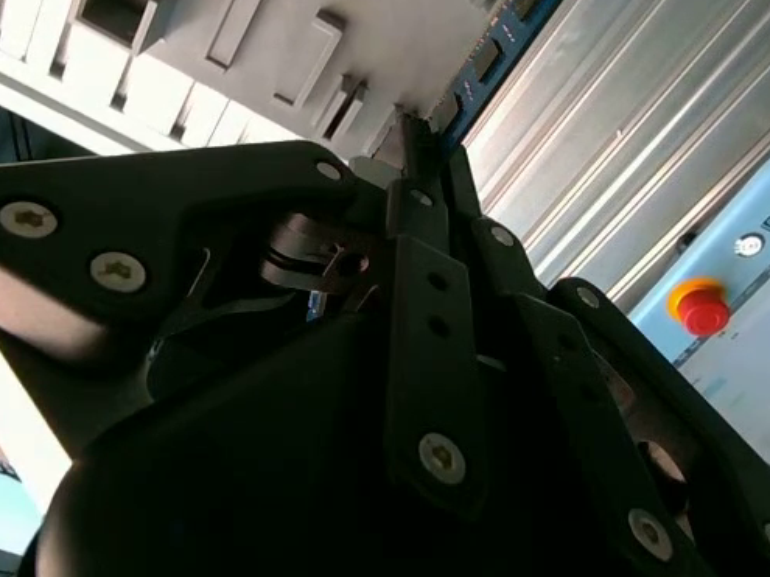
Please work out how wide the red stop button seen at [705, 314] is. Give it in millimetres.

Probably around 27 mm.

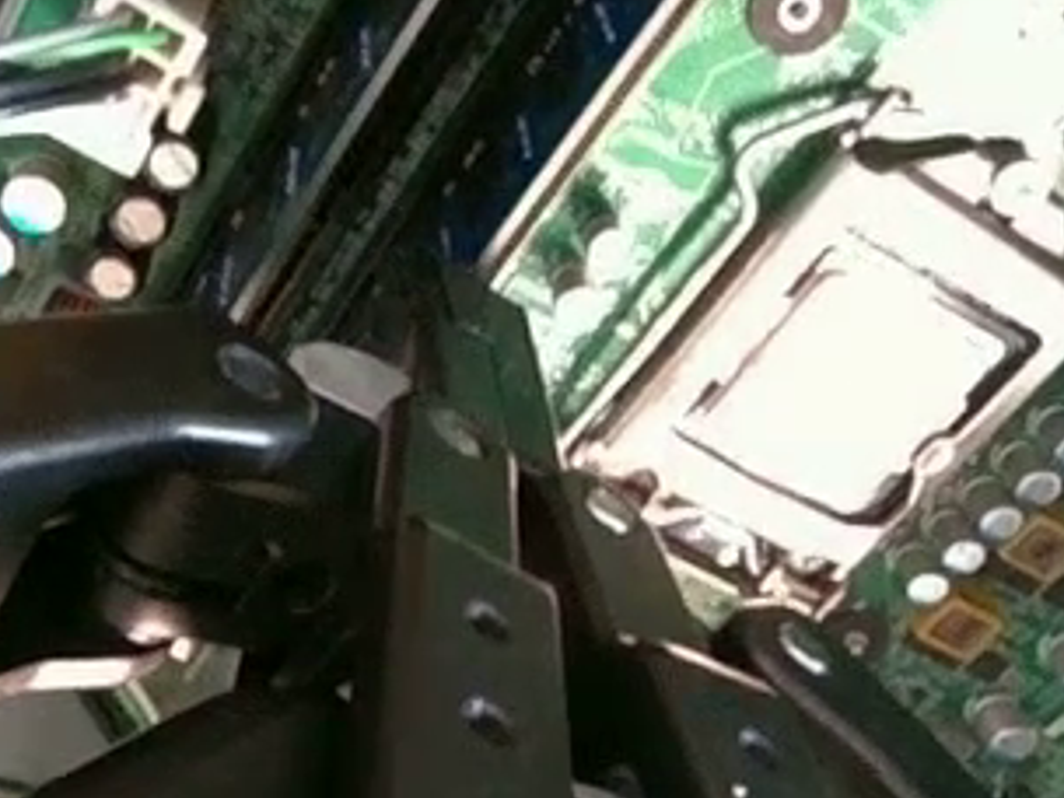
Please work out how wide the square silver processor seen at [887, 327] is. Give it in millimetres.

Probably around 54 mm.

